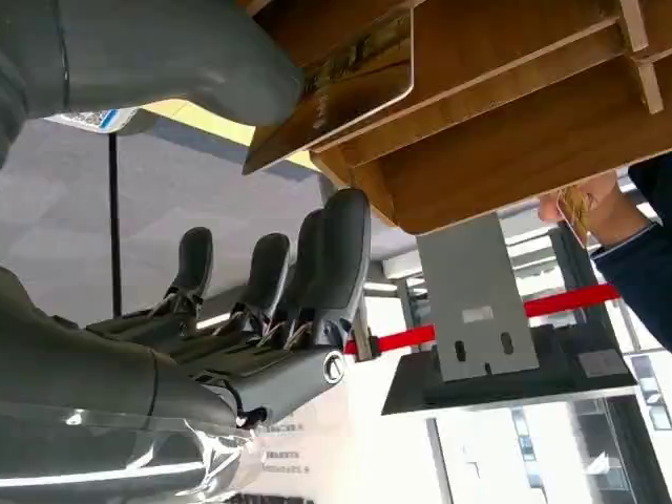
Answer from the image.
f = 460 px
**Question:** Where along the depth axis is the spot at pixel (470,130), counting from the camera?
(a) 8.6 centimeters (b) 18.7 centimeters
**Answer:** b

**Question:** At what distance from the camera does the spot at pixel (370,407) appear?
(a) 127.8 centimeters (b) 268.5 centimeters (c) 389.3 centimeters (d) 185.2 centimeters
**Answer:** b

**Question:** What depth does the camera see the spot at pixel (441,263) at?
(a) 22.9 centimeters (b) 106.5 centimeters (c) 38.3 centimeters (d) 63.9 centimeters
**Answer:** b

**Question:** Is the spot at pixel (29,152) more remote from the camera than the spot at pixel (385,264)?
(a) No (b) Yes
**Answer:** a

